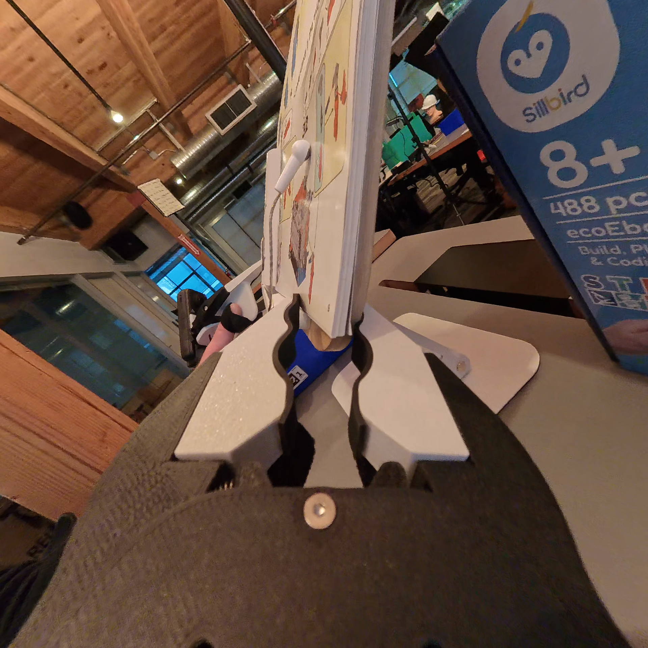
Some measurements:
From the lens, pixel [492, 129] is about 12.2 cm away.
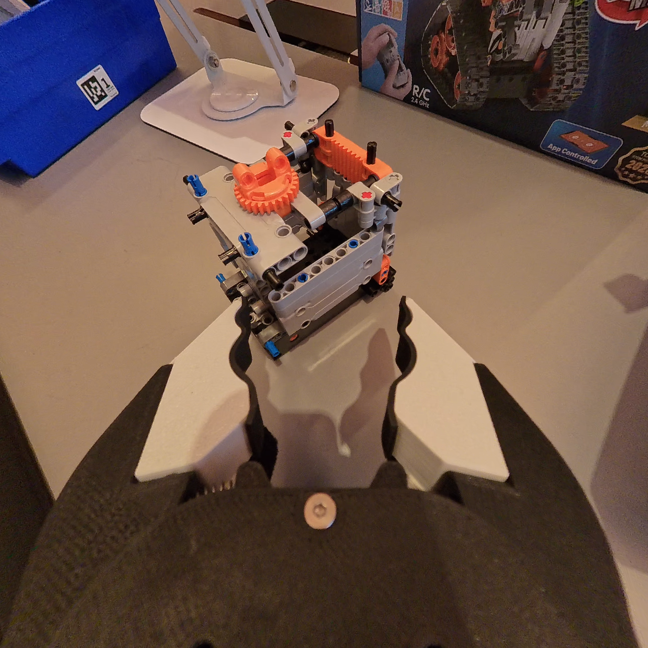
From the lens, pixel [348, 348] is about 19.2 cm away.
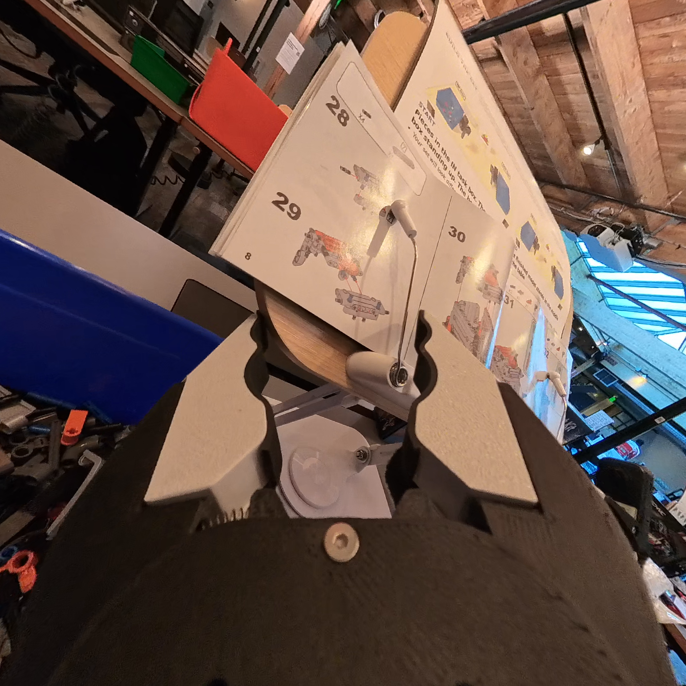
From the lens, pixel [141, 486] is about 6.2 cm away.
